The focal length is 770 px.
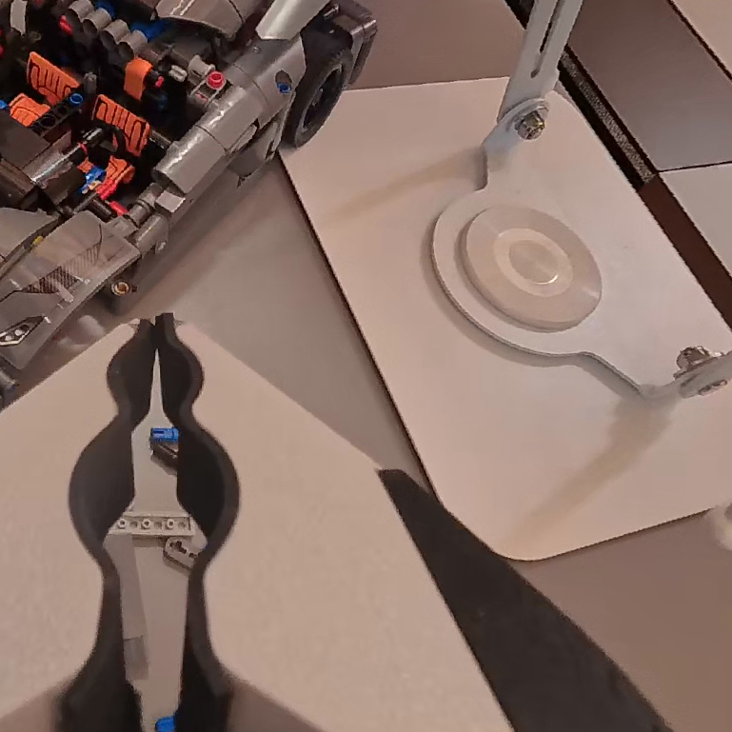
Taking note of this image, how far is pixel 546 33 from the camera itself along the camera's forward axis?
0.345m

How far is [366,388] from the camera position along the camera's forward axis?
30.6 centimetres

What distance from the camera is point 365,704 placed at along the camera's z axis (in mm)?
69

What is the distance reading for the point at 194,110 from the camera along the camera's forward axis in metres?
0.269

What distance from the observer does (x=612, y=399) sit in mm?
345
